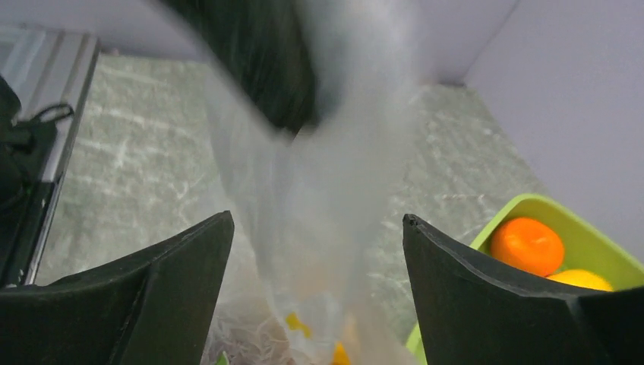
(1) What is the depth value of point (x=20, y=75)?
1: 0.231 m
2: 0.420 m
Solution: 2
(2) What's the depth of point (x=432, y=72) in this frame?
1: 0.722 m
2: 0.369 m
Solution: 1
(3) Estimate how far point (x=434, y=170) lies from point (x=432, y=72) in the physical scene.
1: 0.468 m
2: 0.126 m
3: 0.302 m
4: 0.195 m
Solution: 3
(4) Seen from the camera, which is farther off, point (x=182, y=335) or point (x=588, y=83)?
1: point (x=182, y=335)
2: point (x=588, y=83)
Solution: 2
(5) Tell me how far into the scene point (x=168, y=46) sits, measured from the camera.
1: 0.279 m
2: 0.540 m
Solution: 2
(6) Is point (x=434, y=170) farther from the camera than point (x=425, y=120), or is it the other way around?
1: point (x=434, y=170)
2: point (x=425, y=120)
Solution: 2
